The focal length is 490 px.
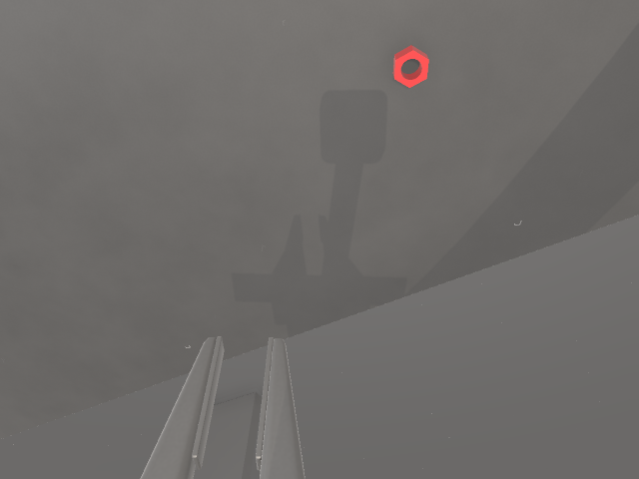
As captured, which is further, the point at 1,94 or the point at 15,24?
the point at 1,94

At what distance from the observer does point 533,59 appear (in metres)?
0.24

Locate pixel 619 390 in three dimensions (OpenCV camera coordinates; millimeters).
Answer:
(883, 445, 1430)

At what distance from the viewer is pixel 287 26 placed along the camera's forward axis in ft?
0.78

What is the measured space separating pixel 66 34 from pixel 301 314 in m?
0.23

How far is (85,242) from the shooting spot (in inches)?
12.88

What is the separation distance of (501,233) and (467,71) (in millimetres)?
110

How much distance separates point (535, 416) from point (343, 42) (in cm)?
159.2

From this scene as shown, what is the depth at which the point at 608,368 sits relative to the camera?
1370 millimetres

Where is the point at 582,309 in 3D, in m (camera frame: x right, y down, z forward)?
(0.666, 0.178, 1.231)

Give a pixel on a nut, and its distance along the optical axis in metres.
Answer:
(417,74), 0.243 metres

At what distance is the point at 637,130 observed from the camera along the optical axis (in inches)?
10.35

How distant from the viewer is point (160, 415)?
1608mm

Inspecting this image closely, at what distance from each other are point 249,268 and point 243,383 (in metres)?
1.23

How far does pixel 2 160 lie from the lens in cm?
29.0

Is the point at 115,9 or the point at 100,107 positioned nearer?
the point at 115,9

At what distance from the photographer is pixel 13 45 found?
0.25 meters

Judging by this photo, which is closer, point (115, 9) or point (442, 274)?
point (115, 9)
